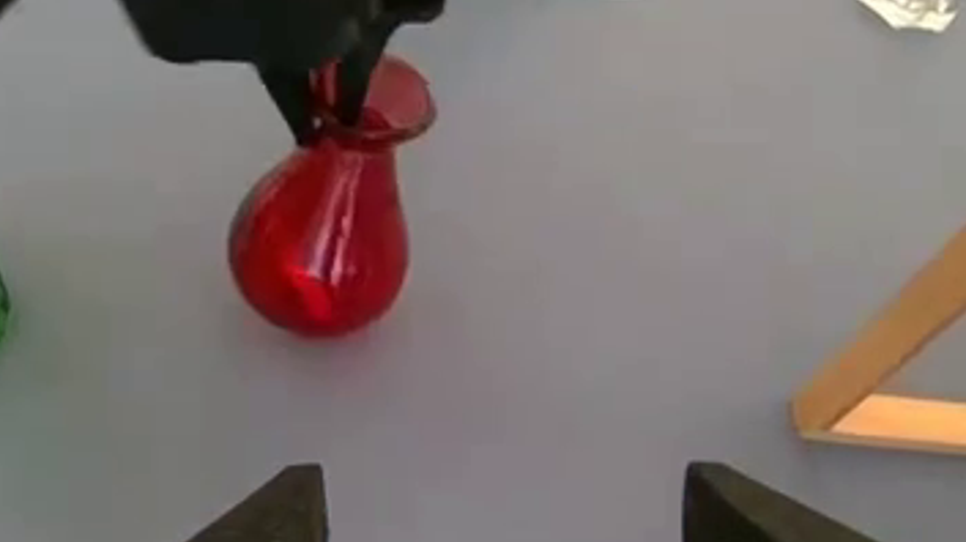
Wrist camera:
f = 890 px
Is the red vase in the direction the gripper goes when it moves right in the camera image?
no
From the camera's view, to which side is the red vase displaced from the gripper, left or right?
left
